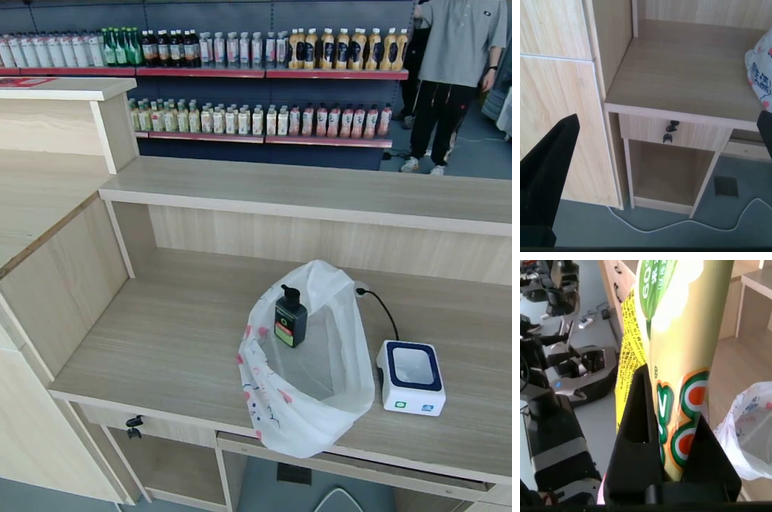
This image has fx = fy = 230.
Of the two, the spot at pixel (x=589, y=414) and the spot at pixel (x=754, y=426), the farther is the spot at pixel (x=589, y=414).
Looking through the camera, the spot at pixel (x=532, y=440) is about 587 mm away.
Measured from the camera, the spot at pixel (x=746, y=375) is 808 mm away.
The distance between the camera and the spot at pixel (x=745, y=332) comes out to 968 mm.
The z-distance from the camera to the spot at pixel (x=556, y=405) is 631 mm.
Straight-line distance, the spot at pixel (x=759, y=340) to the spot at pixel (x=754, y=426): 415 mm.
